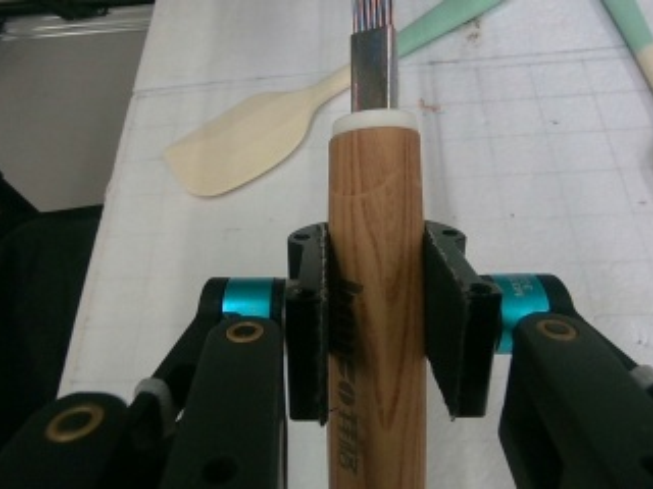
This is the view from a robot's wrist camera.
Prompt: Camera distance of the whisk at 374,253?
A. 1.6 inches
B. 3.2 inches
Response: B

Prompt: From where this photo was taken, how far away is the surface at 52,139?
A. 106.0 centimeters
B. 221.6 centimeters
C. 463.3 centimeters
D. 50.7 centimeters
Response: A

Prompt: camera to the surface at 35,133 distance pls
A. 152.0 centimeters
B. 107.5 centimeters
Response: B

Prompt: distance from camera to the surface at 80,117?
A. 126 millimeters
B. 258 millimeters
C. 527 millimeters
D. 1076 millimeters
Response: D

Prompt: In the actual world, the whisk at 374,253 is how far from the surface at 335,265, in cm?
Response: 0.9 centimeters

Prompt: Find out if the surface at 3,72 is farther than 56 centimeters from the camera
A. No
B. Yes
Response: B

